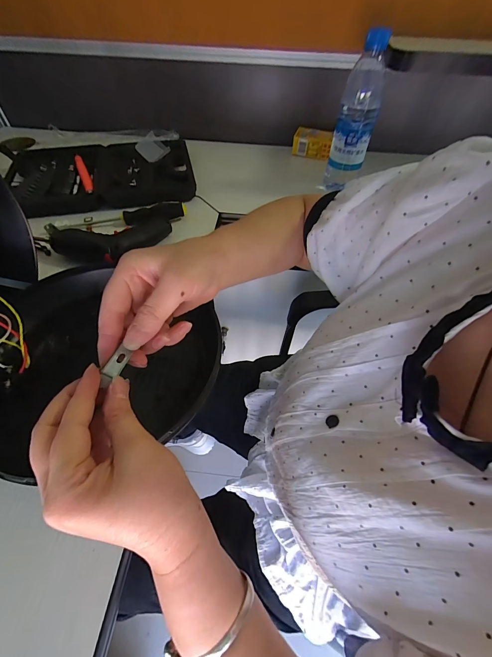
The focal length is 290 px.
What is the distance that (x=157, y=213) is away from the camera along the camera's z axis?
1.591ft

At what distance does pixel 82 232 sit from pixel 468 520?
512 millimetres

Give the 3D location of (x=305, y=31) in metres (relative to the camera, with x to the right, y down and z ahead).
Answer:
(0.146, -0.728, 0.711)

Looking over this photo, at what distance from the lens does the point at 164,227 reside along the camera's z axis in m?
0.463

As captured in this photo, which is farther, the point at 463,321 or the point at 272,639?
the point at 272,639

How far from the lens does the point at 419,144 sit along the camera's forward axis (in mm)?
637

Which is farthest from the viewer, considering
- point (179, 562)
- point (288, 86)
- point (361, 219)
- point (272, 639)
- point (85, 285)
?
point (288, 86)

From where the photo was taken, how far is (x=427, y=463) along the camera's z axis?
173 millimetres

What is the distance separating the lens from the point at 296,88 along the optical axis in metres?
0.616

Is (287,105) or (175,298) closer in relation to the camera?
(175,298)

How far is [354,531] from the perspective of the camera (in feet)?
0.633

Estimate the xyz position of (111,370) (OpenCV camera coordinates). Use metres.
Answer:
(-0.094, 0.029, 0.203)

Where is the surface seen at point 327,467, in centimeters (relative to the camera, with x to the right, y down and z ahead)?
(6.1, 10.3, 21.6)

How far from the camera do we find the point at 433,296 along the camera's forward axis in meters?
0.207

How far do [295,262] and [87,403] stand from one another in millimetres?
303

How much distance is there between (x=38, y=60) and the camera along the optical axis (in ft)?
2.012

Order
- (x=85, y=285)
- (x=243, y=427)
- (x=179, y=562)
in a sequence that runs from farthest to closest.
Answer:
1. (x=243, y=427)
2. (x=85, y=285)
3. (x=179, y=562)

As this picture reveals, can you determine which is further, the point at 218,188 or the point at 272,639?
the point at 218,188

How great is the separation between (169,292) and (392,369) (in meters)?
0.180

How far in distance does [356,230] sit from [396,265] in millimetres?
58

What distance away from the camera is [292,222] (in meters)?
0.342

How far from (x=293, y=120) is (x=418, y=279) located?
0.664 meters

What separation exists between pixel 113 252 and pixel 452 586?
1.497ft
